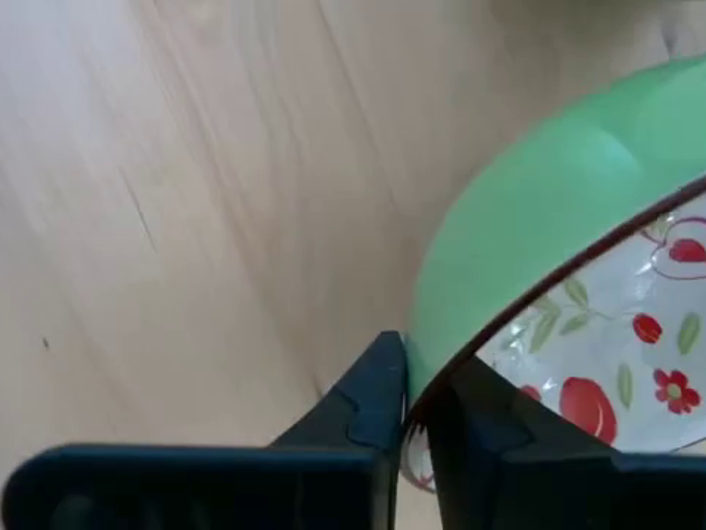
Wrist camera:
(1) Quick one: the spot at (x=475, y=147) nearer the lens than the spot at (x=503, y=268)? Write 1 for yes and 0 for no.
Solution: 0
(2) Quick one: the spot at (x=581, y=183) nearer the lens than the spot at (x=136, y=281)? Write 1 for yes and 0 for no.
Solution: 1
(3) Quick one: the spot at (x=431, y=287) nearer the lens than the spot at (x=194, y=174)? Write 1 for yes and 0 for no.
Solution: 1
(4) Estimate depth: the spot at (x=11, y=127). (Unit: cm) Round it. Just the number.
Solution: 11
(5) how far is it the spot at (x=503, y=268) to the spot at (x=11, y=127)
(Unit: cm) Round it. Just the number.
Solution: 11
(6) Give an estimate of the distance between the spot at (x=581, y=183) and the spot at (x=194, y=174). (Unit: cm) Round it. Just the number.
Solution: 9
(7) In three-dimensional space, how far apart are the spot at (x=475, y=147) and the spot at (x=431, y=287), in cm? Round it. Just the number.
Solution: 5
